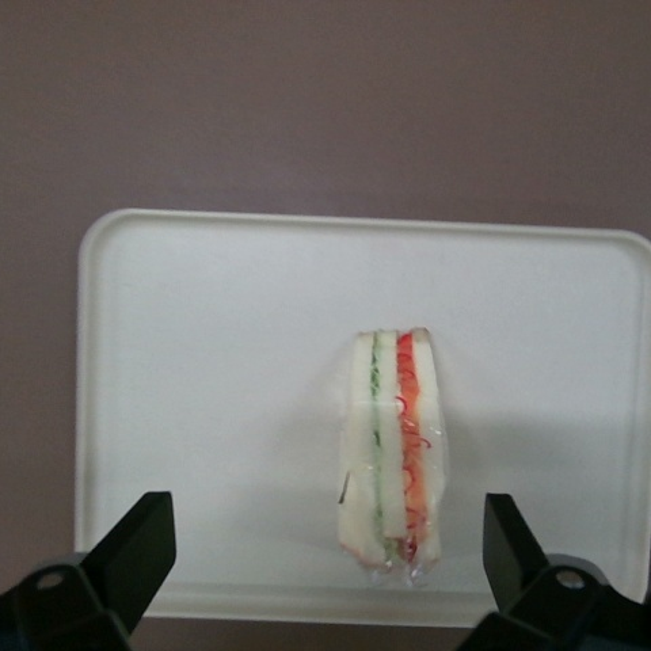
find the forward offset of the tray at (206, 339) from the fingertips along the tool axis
7.4 in.

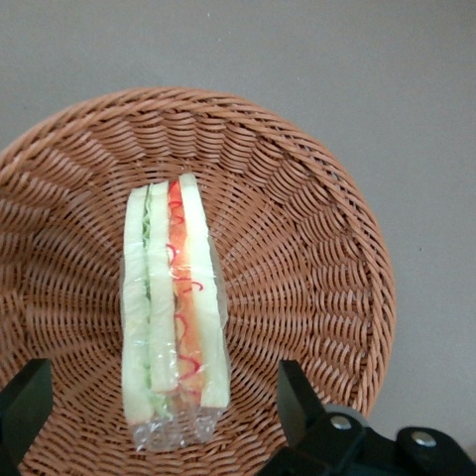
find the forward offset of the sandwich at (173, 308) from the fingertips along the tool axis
1.0 in.

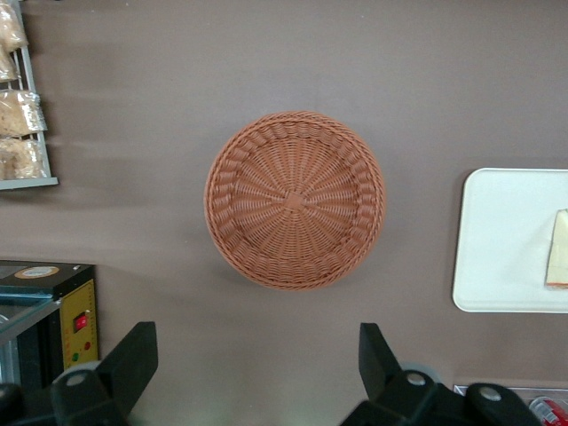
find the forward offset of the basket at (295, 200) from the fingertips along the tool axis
17.3 in.

